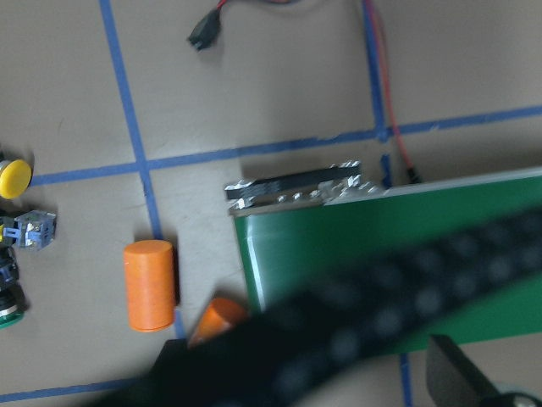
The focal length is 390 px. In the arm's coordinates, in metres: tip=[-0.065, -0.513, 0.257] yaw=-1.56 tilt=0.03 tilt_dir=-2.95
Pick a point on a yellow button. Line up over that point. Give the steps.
Yellow button: pixel (15, 175)
Spot straight below the gripper: (303, 346)
Gap right in the picture ≈ -0.255 m
Gap up in the picture ≈ 0.059 m
Picture right, in the arm's axes = (cos(yaw), sin(yaw)) = (cos(-1.56), sin(-1.56)) = (0.011, -1.000)
Picture up, in the arm's axes = (-sin(yaw), cos(yaw)) = (1.000, 0.011)
Move = gap right × picture right + gap up × picture up = -0.255 × (0.011, -1.000) + 0.059 × (1.000, 0.011) = (0.056, 0.256) m
Goal = tip + move = (-0.065, -0.513) + (0.056, 0.256) = (-0.009, -0.257) m
Length of the move = √(0.056² + 0.256²) = 0.262 m
Lined up before moving (within 0.02 m)? 0.262 ≥ 0.02, so no
